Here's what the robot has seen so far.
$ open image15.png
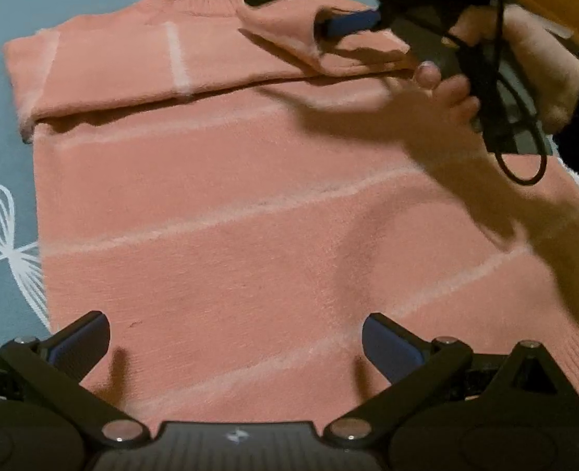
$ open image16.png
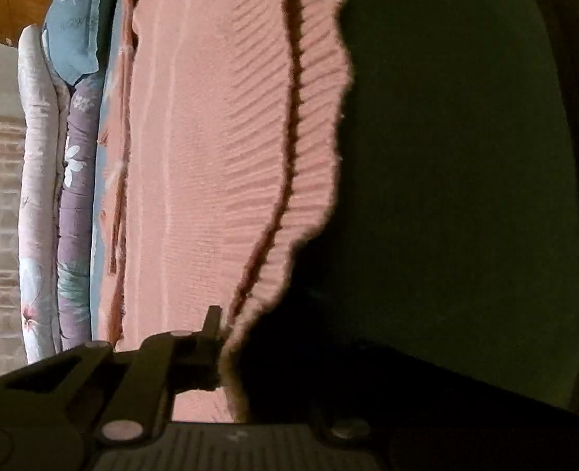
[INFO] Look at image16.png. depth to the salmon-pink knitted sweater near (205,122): 0.171 m.
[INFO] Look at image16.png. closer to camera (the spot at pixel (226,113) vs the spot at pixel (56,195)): The spot at pixel (226,113).
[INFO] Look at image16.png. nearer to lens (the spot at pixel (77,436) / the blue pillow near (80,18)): The spot at pixel (77,436).
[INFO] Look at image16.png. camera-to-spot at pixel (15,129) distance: 2.060 m.
